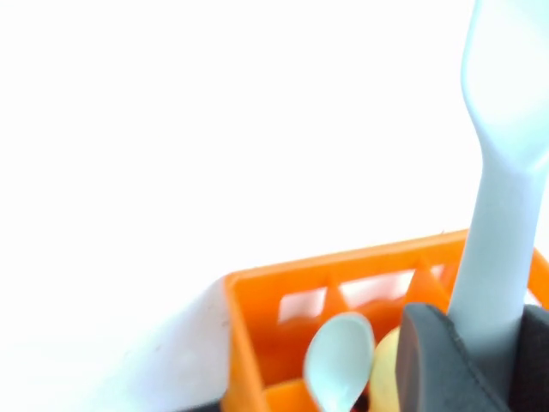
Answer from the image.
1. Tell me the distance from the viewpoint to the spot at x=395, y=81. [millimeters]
The spot at x=395, y=81 sits about 283 millimeters away.
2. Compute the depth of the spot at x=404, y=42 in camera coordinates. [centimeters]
Somewhere near 27.1 centimeters.
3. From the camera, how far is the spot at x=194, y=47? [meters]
It's about 0.235 meters away.
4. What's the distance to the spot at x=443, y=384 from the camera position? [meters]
The spot at x=443, y=384 sits about 0.080 meters away.
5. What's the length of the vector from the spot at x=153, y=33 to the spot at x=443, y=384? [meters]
Best guess: 0.195 meters.
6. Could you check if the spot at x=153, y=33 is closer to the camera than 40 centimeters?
yes
